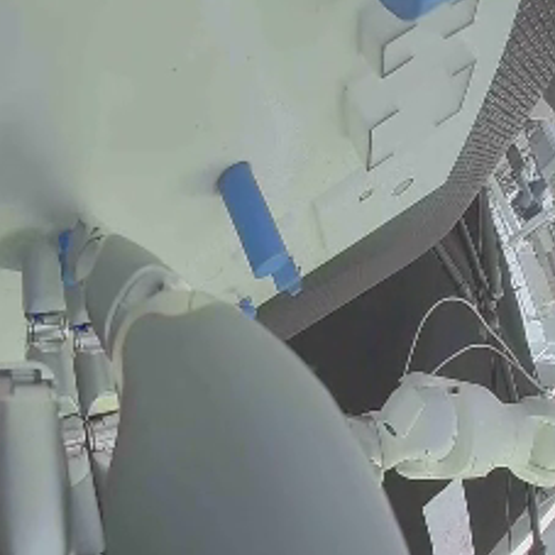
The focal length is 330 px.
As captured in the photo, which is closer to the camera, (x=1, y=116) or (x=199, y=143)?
(x=1, y=116)

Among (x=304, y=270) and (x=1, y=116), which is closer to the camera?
(x=1, y=116)

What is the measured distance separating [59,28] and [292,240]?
22.3 cm

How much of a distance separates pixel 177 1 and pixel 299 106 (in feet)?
0.255

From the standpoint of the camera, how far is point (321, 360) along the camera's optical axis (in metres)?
0.842

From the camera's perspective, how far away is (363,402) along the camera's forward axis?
2.696 feet

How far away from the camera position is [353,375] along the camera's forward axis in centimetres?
82.6

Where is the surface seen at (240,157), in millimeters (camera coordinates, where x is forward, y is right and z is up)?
(160, -16, 47)

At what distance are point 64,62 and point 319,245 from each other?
27.0cm

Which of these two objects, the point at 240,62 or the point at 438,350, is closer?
the point at 240,62

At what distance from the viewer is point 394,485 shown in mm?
1053

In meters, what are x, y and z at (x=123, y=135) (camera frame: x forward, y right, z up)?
(0.109, -0.052, 0.043)

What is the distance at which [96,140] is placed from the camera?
10.2 centimetres

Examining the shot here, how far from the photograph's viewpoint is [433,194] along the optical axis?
0.412m

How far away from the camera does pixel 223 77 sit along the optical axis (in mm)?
116

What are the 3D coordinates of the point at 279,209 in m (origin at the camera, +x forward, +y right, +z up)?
(0.224, 0.002, 0.036)

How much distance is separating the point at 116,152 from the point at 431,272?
33.68 inches

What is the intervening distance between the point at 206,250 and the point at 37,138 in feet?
0.448

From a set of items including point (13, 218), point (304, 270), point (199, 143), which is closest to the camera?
point (13, 218)

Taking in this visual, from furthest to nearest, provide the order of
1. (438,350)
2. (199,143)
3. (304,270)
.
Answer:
(438,350)
(304,270)
(199,143)

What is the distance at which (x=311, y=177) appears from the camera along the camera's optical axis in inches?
8.29

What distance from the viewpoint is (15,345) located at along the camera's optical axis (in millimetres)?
164

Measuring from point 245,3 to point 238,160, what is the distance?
69 millimetres
